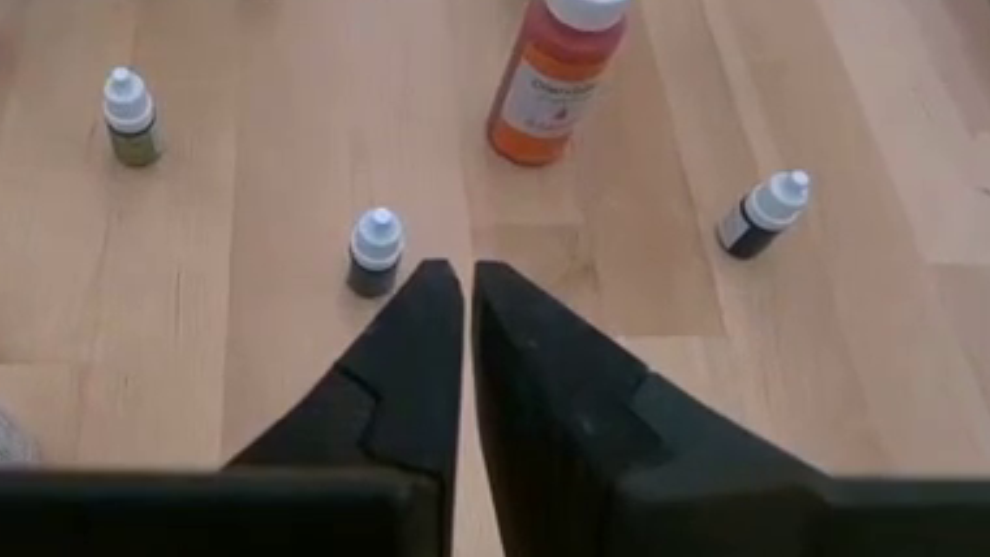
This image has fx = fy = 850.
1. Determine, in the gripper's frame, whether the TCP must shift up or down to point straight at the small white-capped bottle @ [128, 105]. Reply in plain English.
You'd move down.
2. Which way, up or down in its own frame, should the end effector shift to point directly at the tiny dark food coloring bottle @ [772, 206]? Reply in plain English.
It's down.
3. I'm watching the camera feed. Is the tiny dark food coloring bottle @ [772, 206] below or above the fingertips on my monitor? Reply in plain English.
The tiny dark food coloring bottle @ [772, 206] appears above the fingertips in the image.
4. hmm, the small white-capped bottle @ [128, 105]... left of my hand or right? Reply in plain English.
The answer is left.
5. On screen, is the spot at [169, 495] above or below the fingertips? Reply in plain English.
In the image, the spot at [169, 495] is below the fingertips.
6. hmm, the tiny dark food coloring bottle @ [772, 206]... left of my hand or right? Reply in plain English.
The answer is right.
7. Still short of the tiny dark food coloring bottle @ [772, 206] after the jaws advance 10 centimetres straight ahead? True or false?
True.
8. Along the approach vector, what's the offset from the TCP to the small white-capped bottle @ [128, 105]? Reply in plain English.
20.1 centimetres or so.
